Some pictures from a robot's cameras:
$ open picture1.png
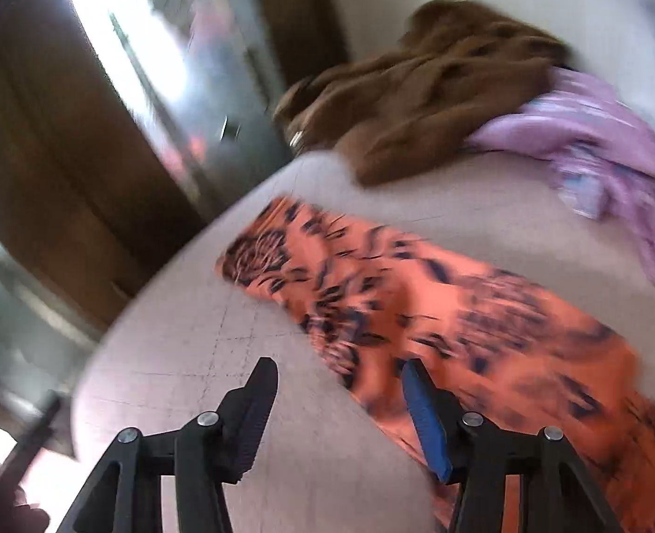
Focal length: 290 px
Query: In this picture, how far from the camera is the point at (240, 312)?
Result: About 241 mm.
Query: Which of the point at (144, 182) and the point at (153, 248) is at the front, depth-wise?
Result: The point at (144, 182).
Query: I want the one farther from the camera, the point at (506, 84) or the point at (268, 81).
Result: The point at (268, 81).
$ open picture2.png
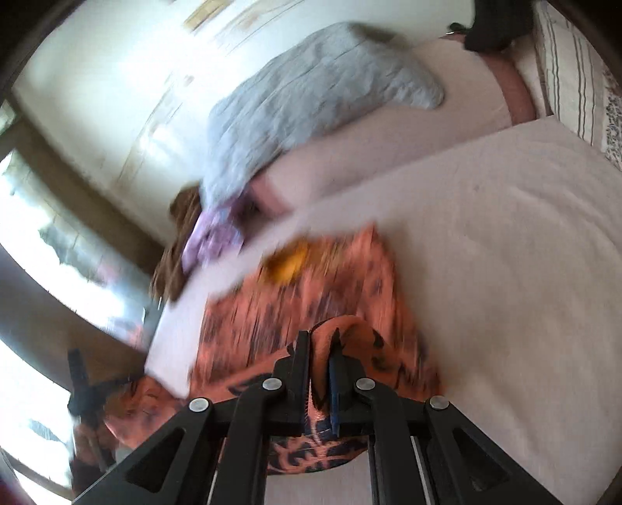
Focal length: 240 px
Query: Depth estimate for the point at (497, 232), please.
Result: About 237 mm.
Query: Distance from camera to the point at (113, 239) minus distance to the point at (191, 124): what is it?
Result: About 214 mm.
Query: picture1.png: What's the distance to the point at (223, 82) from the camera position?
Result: About 511 mm.
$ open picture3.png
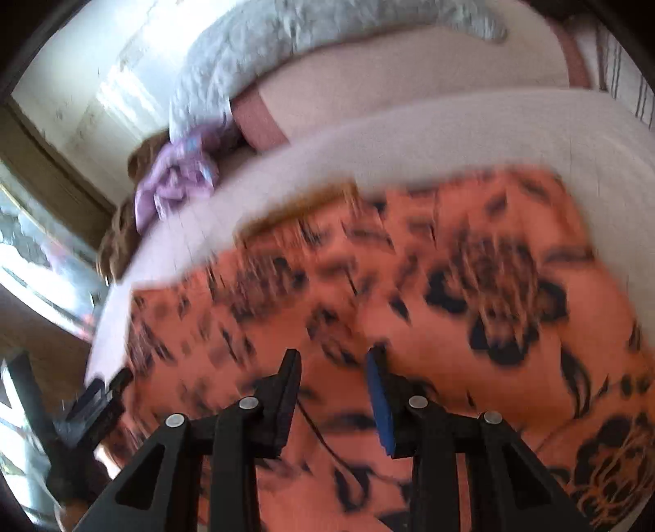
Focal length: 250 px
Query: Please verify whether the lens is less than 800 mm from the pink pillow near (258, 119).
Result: Yes.
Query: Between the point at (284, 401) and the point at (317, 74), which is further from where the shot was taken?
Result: The point at (317, 74).
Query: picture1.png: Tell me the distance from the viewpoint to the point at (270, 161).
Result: About 698 mm.
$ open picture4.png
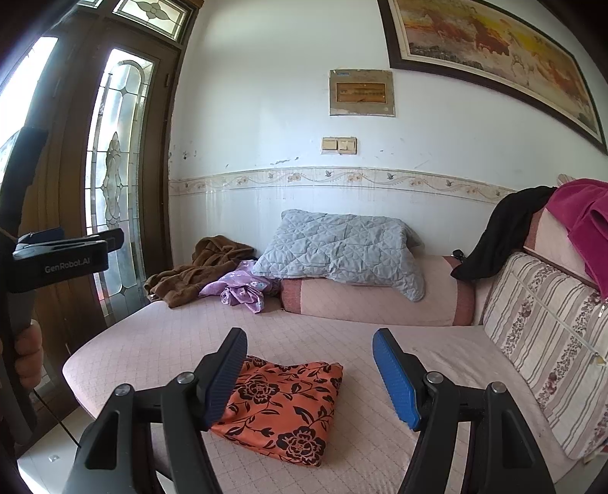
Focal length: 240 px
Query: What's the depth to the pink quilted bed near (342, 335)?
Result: About 737 mm.
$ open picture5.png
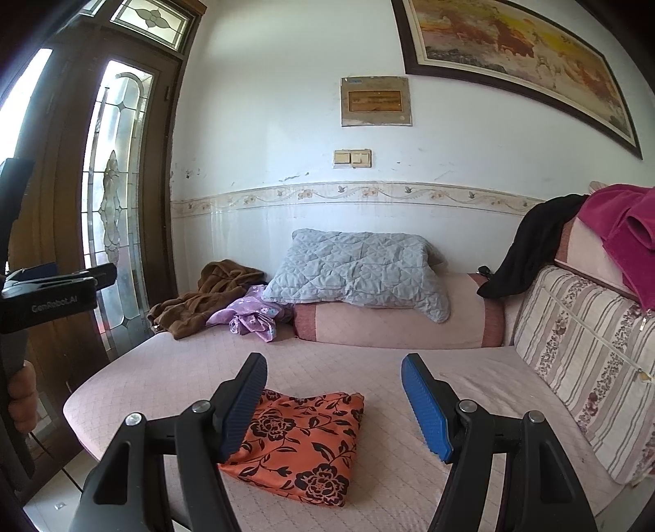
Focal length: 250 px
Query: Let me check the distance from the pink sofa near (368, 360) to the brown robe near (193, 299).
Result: About 752 mm.
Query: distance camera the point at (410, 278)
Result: About 802 mm.
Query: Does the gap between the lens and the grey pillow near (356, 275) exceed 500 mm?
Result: Yes.
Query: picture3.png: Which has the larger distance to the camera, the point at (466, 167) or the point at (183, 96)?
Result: The point at (183, 96).
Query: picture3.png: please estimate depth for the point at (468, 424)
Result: About 64 mm.
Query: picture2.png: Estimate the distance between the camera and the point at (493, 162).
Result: About 290 mm.
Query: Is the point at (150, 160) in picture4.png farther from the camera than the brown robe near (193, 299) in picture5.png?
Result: Yes.
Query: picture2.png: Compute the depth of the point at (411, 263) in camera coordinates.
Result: About 298 mm.
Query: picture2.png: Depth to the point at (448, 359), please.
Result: About 205 mm.
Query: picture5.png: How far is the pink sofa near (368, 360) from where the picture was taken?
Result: About 764 mm.
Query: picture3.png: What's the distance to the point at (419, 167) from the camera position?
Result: About 237 mm.
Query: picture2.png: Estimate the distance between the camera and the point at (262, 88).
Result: About 430 mm.
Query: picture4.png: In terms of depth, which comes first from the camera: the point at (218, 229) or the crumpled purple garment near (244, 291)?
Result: The crumpled purple garment near (244, 291).
